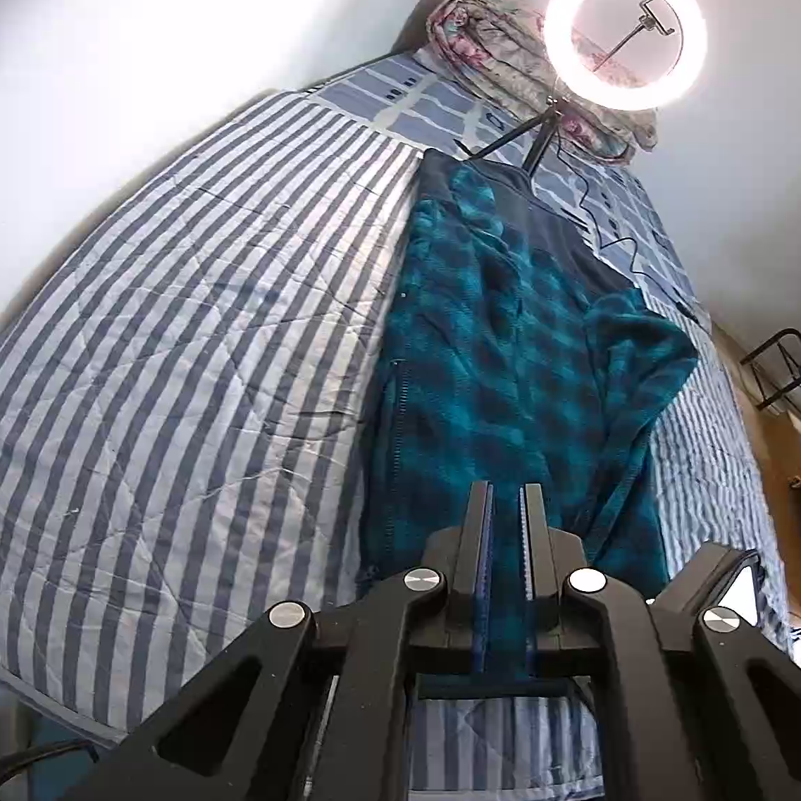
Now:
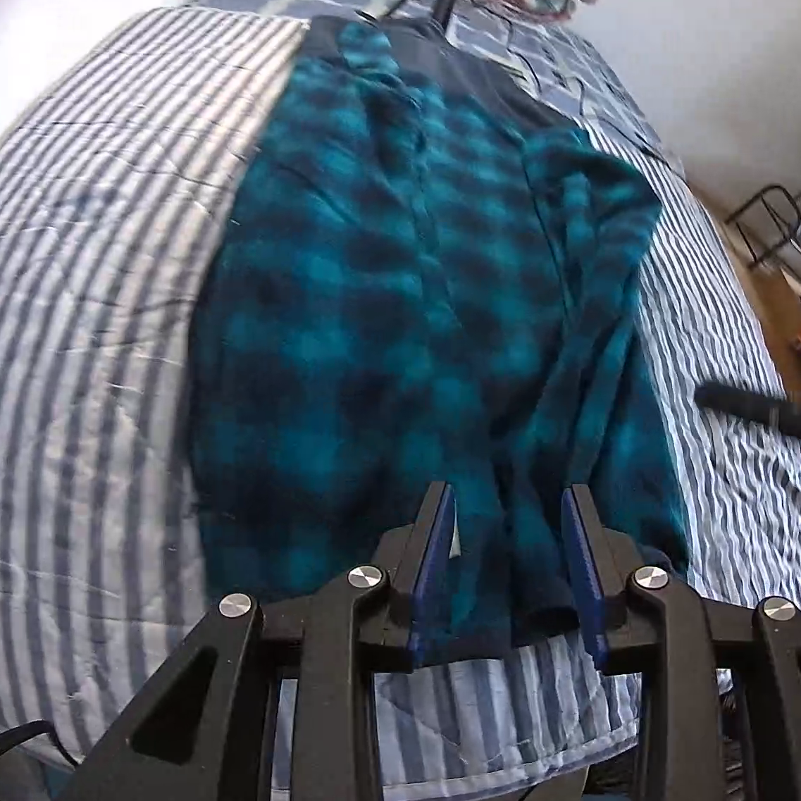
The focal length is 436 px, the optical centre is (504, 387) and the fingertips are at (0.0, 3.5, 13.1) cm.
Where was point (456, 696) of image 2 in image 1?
[516, 726]
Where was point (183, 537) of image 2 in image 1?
[340, 595]
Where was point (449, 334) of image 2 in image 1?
[542, 480]
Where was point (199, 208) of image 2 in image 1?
[352, 335]
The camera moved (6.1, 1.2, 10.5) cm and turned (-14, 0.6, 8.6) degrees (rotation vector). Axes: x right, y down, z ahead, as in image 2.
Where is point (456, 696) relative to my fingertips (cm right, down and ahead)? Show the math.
In image 1: (516, 726)
Lens distortion: too large to triangulate
Depth by eye: about 18.1 cm
Right of the camera: about -2.5 cm
Down from the camera: about 15.8 cm
From the fingertips = (right, down, depth) - fingertips = (-2.5, 15.8, 18.1) - (0.0, 3.5, 13.1) = (-2.5, 12.3, 5.0) cm
Would closing now pinch that exact spot? no
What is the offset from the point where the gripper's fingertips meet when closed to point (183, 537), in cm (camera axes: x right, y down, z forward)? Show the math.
In image 1: (340, 595)
Lens distortion: too large to triangulate
Depth by eye: about 15.2 cm
Right of the camera: about -14.8 cm
Down from the camera: about 7.0 cm
From the fingertips = (right, down, depth) - fingertips = (-14.8, 7.0, 15.2) - (0.0, 3.5, 13.1) = (-14.8, 3.5, 2.1) cm
Would closing now pinch that exact spot? no
